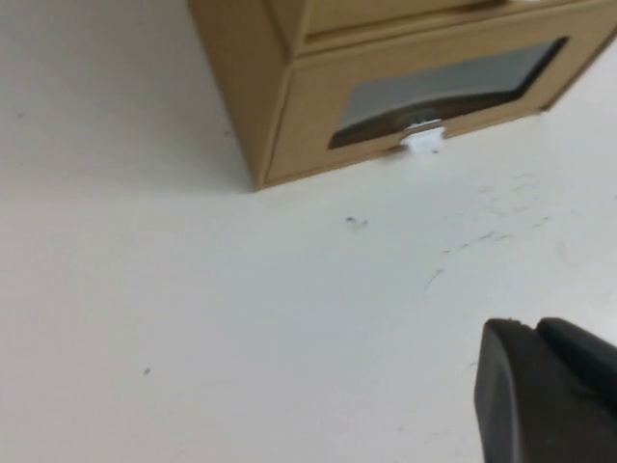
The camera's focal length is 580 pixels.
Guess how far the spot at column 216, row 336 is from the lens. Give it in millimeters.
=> 300 millimeters
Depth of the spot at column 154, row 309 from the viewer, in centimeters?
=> 30.0 centimeters
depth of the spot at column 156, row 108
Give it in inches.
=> 13.8 inches
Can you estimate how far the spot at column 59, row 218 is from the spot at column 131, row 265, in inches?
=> 1.9 inches
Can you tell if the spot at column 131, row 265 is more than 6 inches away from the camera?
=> yes
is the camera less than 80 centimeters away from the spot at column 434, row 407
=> yes
